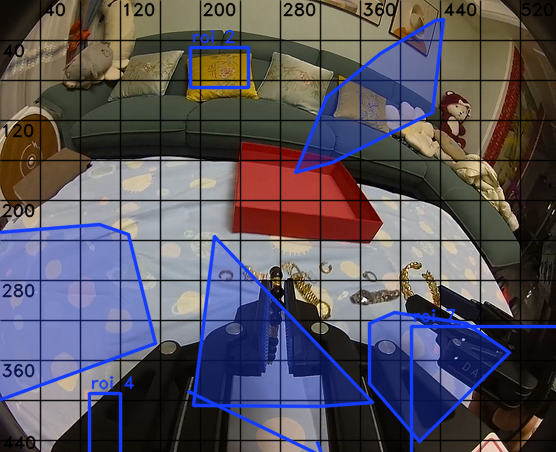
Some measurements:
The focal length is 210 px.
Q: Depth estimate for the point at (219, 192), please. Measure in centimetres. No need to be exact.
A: ~37 cm
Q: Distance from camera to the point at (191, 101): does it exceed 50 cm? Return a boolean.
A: true
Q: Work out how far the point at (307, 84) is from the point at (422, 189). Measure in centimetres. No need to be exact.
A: ~97 cm
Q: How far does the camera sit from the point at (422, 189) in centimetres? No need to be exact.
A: ~112 cm
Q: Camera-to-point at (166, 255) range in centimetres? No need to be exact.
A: ~25 cm
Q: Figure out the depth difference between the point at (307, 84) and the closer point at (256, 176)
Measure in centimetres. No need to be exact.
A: ~64 cm
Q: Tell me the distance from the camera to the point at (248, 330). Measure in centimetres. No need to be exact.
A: ~8 cm
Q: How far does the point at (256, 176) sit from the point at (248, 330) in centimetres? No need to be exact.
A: ~39 cm
